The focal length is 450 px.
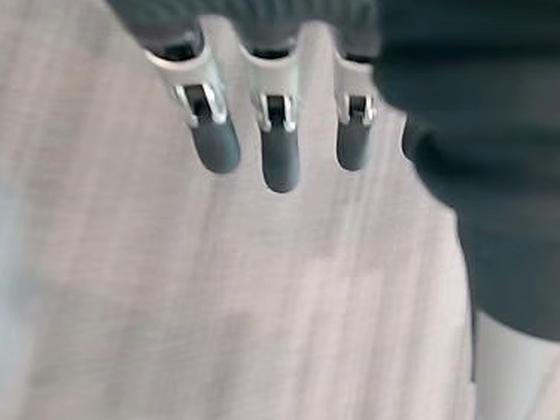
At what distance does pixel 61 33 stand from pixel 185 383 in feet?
1.47

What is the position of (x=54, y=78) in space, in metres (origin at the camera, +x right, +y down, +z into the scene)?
(-0.254, -0.147, 0.595)

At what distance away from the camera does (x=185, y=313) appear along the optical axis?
2.011ft

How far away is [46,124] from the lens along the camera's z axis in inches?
22.98

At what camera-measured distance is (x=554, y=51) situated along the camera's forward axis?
0.152ft

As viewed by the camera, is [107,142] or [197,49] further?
[107,142]

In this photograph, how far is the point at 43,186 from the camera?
0.57 m

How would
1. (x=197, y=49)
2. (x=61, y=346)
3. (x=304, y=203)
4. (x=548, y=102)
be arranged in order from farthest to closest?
1. (x=304, y=203)
2. (x=61, y=346)
3. (x=197, y=49)
4. (x=548, y=102)

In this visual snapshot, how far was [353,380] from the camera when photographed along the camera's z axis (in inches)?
27.98

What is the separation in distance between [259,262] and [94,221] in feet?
0.70

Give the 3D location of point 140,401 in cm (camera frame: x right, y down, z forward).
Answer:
(-17.2, 23.9, 57.4)

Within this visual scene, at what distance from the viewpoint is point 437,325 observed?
799 mm

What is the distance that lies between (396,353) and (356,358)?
0.09m

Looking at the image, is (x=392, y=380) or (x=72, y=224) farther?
(x=392, y=380)

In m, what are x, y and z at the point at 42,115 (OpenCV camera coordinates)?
(-0.264, -0.103, 0.583)

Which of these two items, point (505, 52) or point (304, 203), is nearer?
point (505, 52)

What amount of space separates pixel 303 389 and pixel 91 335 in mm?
301

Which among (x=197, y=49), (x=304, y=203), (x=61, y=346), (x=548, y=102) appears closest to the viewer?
(x=548, y=102)

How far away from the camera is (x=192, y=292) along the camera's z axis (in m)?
0.62

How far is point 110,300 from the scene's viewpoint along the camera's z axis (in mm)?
578

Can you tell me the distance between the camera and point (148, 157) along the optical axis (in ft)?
2.04

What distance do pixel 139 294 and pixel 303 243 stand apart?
24.3 cm

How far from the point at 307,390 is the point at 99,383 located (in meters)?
0.29
